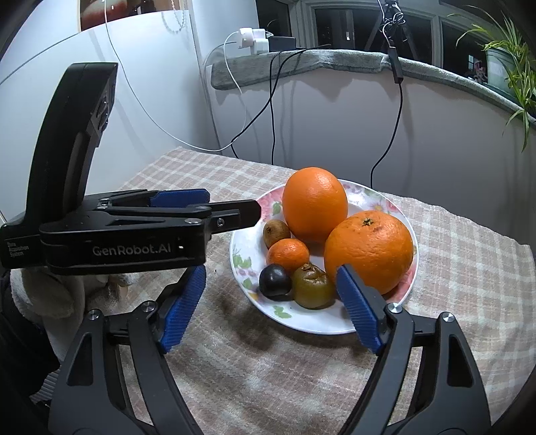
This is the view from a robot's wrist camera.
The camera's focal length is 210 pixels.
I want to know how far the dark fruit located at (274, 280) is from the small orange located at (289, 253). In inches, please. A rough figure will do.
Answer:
Approx. 1 in
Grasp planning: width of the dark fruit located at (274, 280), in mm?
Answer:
Approx. 24 mm
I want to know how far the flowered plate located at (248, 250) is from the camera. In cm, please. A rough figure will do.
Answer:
Approx. 19 cm
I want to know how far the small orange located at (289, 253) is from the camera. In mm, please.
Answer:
Approx. 166 mm
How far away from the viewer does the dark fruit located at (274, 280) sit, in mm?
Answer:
Approx. 147 mm
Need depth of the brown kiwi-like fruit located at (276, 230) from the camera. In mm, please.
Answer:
Approx. 194 mm
